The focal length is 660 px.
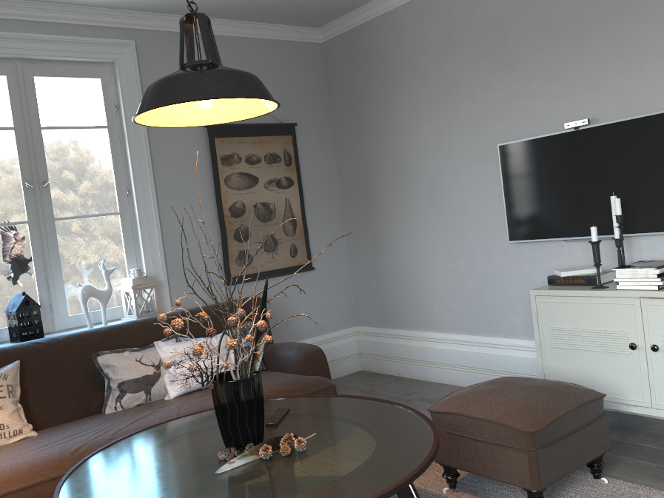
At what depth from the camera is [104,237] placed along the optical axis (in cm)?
414

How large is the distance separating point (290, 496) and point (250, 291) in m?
2.95

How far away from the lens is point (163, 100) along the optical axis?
2.02m

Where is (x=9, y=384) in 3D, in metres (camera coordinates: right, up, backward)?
(-1.50, -0.63, -3.03)

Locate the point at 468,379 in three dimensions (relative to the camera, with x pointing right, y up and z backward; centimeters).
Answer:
(92, -89, -446)

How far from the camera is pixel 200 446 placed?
7.85 feet

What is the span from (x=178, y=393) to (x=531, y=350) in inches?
84.0

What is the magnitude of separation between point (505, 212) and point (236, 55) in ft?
7.31

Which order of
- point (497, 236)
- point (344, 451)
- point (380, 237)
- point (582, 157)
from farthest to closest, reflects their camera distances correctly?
point (380, 237) → point (497, 236) → point (582, 157) → point (344, 451)

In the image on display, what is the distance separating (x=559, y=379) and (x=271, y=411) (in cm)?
153

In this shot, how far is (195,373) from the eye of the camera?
3412 mm

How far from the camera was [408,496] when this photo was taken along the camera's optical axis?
2.24 m

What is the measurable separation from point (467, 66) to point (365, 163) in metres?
1.16

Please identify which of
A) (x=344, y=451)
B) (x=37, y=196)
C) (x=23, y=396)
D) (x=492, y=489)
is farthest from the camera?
(x=37, y=196)

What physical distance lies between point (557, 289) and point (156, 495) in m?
2.22

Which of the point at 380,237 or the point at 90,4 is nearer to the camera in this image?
the point at 90,4

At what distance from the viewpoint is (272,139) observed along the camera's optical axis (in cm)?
487

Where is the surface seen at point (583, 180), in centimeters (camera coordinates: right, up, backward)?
(138, 37, -364)

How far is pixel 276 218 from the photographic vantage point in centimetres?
487

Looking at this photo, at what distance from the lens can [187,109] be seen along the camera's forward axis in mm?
2421

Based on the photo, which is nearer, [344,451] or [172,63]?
[344,451]

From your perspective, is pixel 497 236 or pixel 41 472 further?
pixel 497 236

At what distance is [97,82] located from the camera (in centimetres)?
415
